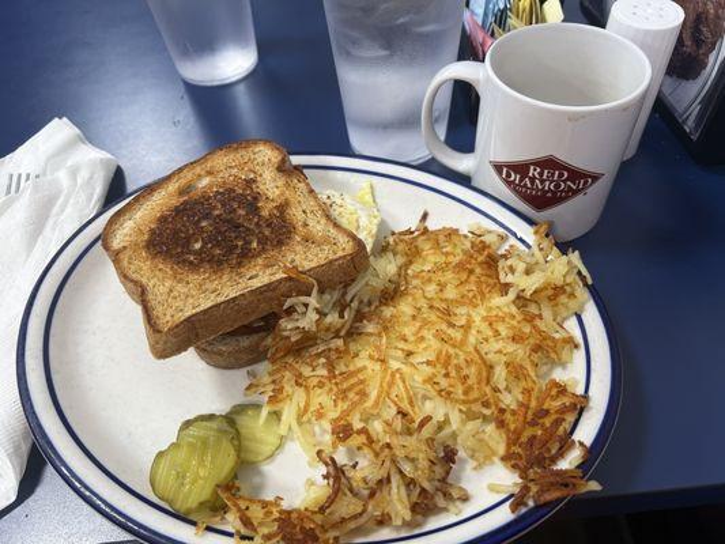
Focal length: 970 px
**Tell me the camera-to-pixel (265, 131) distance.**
59.0 centimetres

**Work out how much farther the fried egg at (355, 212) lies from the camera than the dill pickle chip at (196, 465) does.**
9.3 centimetres

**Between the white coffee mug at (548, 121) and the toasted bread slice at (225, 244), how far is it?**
16.4 centimetres

